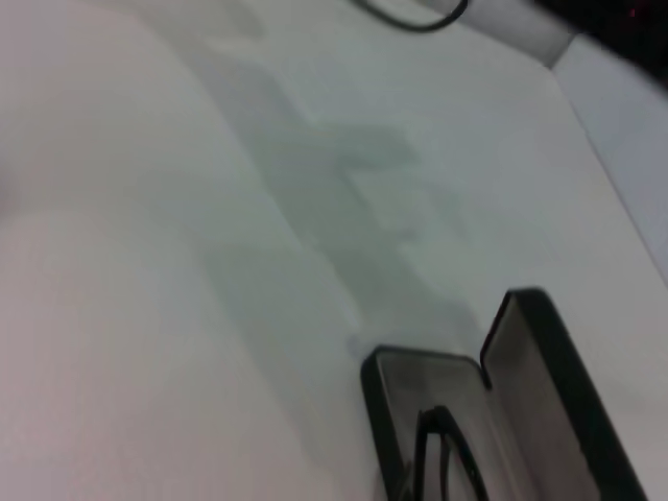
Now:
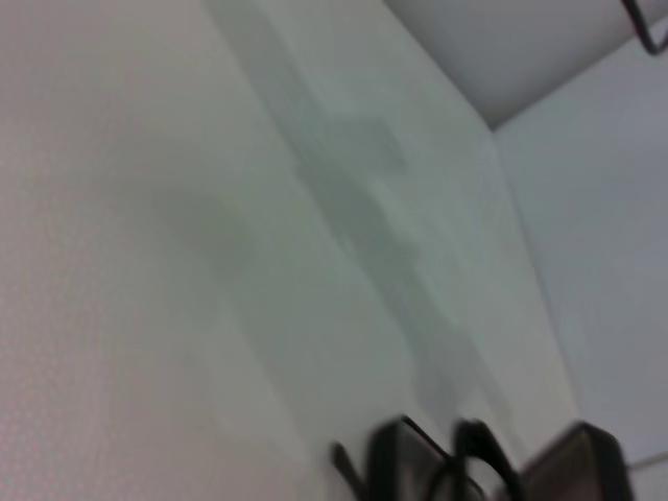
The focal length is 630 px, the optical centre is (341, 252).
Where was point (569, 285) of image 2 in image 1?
[637, 191]
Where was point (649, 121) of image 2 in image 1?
out of view
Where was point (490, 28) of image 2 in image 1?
out of view
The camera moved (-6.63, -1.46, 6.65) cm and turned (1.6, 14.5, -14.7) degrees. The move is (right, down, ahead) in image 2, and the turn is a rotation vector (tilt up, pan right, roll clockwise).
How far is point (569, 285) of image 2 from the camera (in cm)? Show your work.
In image 1: (637, 191)
Lens distortion: small
Without the rotation = (637, 191) rotated by (-1.6, -14.5, 14.7) degrees = (464, 264)
Disparity in x = 464 - 569 = -105 px
Pixels from centre = 464 - 341 = 123 px
Depth = (focal length * move right - pixels from centre * move ahead) / disparity = (630 * (-6.63) - 123 * 6.65) / (-105) = (-4176.9 - 817.95) / (-105) = -4994.85 / (-105) = 47.6 cm
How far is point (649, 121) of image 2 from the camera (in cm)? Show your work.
In image 1: out of view, so can't triangulate
Depth by eye: about 49.2 cm
